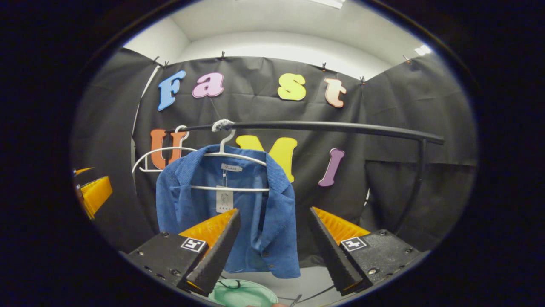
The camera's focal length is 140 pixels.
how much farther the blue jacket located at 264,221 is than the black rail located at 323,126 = 13.7 cm
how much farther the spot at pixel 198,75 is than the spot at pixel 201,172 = 37.7 cm
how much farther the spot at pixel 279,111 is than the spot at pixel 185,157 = 53.3 cm
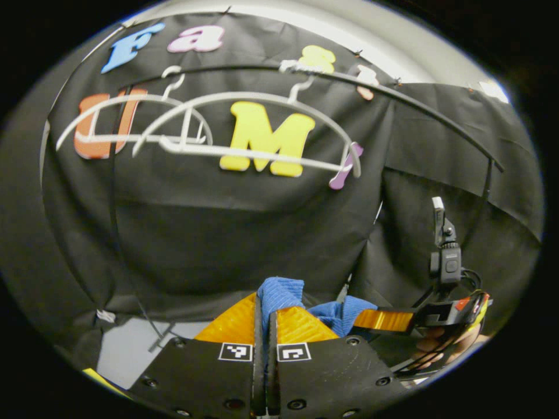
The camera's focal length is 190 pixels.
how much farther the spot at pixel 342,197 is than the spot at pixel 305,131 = 21.0 cm
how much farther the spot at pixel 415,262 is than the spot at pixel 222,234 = 13.7 cm
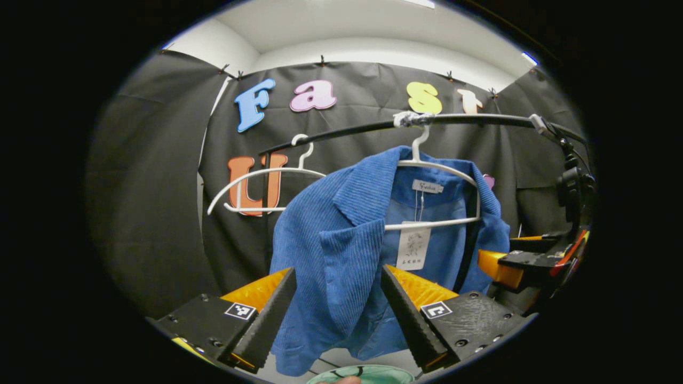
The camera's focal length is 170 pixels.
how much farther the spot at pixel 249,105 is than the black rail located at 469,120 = 47.0 cm
